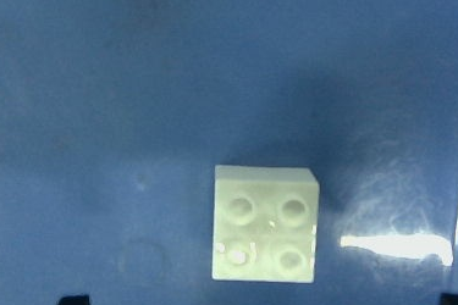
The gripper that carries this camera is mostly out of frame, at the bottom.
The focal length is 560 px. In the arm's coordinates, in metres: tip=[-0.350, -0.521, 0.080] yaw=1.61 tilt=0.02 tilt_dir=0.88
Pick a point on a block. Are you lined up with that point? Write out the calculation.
Block: pixel (264, 205)
Going straight down, the gripper lands at: (256, 249)
Offset right in the image ≈ 0.003 m
Offset up in the image ≈ 0.015 m
Image right, in the arm's axes = (cos(yaw), sin(yaw)) = (cos(1.61), sin(1.61)) = (-0.039, 0.999)
Image up, in the arm's axes = (-sin(yaw), cos(yaw)) = (-0.999, -0.039)
Move = offset right × image right + offset up × image up = 0.003 × (-0.039, 0.999) + 0.015 × (-0.999, -0.039) = (-0.015, 0.002) m
New position = tip + move = (-0.350, -0.521) + (-0.015, 0.002) = (-0.365, -0.519) m
Length of the move = √((-0.015)² + 0.002²) = 0.015 m
Lined up (within 0.02 m)? 0.015 < 0.02, so yes
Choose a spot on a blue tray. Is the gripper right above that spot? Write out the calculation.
Blue tray: pixel (95, 4)
Going straight down, the gripper lands at: (256, 249)
Offset right in the image ≈ -0.060 m
Offset up in the image ≈ 0.086 m
Image right, in the arm's axes = (cos(yaw), sin(yaw)) = (cos(1.61), sin(1.61)) = (-0.039, 0.999)
Image up, in the arm's axes = (-sin(yaw), cos(yaw)) = (-0.999, -0.039)
Move = offset right × image right + offset up × image up = -0.060 × (-0.039, 0.999) + 0.086 × (-0.999, -0.039) = (-0.084, -0.063) m
New position = tip + move = (-0.350, -0.521) + (-0.084, -0.063) = (-0.434, -0.584) m
Length of the move = √((-0.084)² + (-0.063)²) = 0.105 m
Lined up (within 0.02 m)? 0.105 ≥ 0.02, so no
